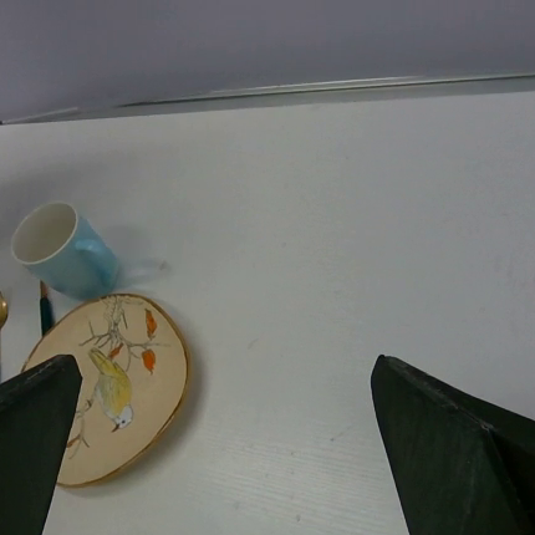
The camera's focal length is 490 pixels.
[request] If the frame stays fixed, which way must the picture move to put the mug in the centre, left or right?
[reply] right
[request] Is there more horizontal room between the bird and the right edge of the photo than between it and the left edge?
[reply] yes
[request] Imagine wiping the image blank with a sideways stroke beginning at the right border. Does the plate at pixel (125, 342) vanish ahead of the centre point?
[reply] no
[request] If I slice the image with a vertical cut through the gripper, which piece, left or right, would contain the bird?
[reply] left
